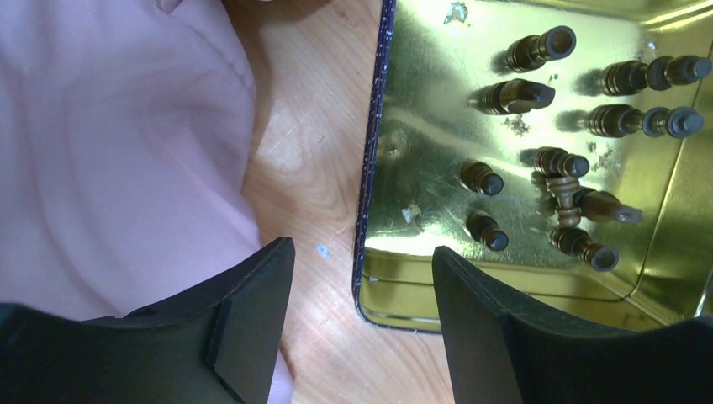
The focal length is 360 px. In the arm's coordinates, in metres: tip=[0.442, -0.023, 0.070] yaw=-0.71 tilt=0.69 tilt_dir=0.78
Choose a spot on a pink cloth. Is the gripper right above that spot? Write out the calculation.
Pink cloth: at (127, 84)
Going straight down, the gripper lands at: (355, 220)
Error right in the picture ≈ -0.085 m
Error up in the picture ≈ 0.062 m
Picture right, in the arm's axes = (cos(yaw), sin(yaw)) = (cos(-0.71), sin(-0.71)) = (0.758, -0.652)
Picture up, in the arm's axes = (-sin(yaw), cos(yaw)) = (0.652, 0.758)
Move = error right × picture right + error up × picture up = -0.085 × (0.758, -0.652) + 0.062 × (0.652, 0.758) = (-0.024, 0.102) m
New position = tip + move = (0.442, -0.023) + (-0.024, 0.102) = (0.418, 0.079) m
Distance to move = √((-0.024)² + 0.102²) = 0.105 m
Lined up (within 0.02 m)? 0.105 ≥ 0.02, so no
